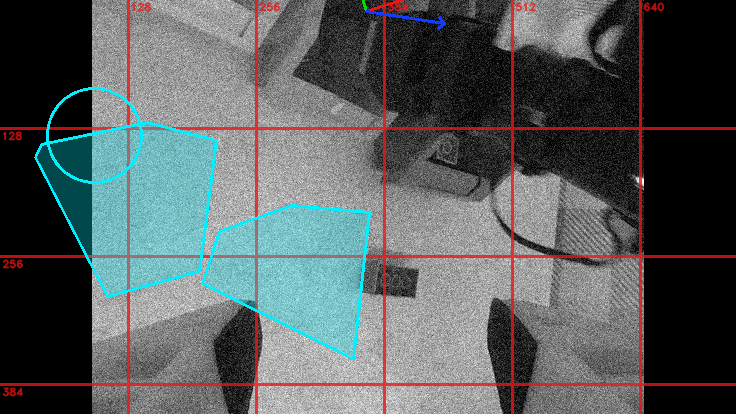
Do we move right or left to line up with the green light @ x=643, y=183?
right
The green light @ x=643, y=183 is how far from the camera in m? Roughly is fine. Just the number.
0.16
